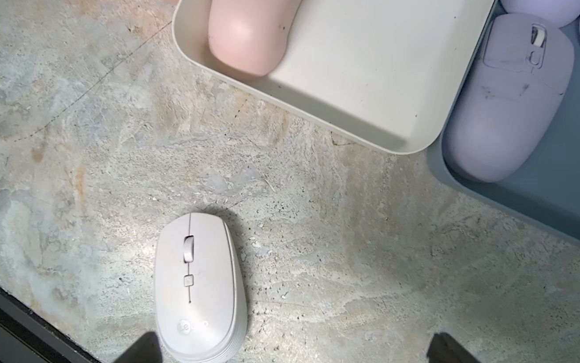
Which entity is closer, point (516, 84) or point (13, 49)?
point (516, 84)

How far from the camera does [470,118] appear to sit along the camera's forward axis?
0.640 ft

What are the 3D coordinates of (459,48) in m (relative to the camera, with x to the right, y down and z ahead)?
(0.118, -0.087, 0.208)

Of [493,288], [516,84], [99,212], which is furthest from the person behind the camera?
[99,212]

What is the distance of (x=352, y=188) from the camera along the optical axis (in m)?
0.22

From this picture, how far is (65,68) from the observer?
246mm

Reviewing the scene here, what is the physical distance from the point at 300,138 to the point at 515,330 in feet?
0.65

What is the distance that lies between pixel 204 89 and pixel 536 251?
271mm

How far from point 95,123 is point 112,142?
0.070 ft

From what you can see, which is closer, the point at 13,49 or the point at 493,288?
the point at 493,288

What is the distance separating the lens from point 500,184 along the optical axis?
0.711 feet

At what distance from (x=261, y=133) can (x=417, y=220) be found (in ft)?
0.43

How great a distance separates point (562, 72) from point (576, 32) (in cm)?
6.2

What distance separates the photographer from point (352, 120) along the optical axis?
228 millimetres

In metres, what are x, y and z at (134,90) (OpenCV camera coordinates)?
(-0.126, -0.069, 0.241)

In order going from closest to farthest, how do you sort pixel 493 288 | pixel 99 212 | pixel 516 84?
pixel 516 84, pixel 493 288, pixel 99 212

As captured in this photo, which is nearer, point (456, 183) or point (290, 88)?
point (456, 183)

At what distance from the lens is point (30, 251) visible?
0.770 feet

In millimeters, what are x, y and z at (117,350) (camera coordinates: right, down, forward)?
(-131, 119, 224)

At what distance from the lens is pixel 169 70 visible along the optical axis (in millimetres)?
241

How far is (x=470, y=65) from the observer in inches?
7.44

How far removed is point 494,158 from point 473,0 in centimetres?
11.3

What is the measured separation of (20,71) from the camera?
0.25m
